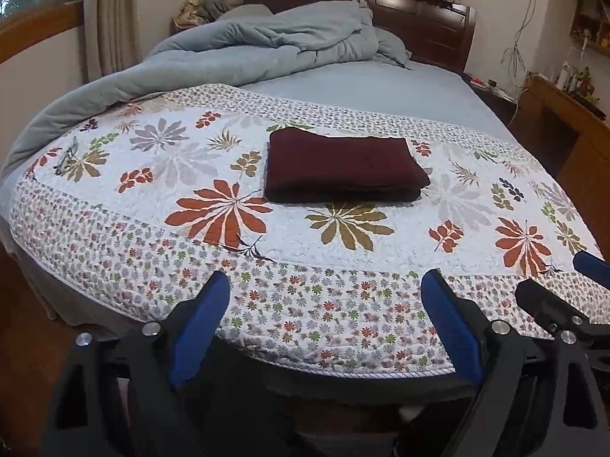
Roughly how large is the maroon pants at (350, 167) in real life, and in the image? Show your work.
True size ~ 32.3 cm
Edge pixels: (266, 164), (424, 170)
Apparent size = sqrt((424 - 266)**2 + (170 - 164)**2) = 158 px
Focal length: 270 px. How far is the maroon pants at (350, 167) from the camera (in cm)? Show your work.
Depth = focal length * true size / apparent size = 270 * 32.3 / 158 = 55.2 cm
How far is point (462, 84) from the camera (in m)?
1.477
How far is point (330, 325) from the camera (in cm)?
30.9
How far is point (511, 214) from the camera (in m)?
0.508
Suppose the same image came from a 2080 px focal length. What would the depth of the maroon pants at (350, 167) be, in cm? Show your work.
Depth = focal length * true size / apparent size = 2080 * 32.3 / 158 = 425.2 cm
